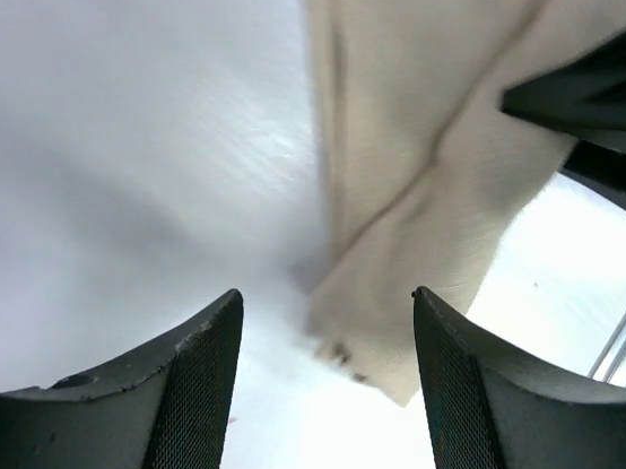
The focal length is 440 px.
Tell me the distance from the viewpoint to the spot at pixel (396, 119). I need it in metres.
0.190 metres
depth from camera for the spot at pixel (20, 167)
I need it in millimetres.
140 millimetres
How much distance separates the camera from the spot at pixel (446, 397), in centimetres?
10.2 centimetres
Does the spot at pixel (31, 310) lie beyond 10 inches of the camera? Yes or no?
No
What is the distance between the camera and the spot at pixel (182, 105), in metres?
0.156 metres
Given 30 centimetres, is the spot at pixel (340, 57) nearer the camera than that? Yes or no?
Yes
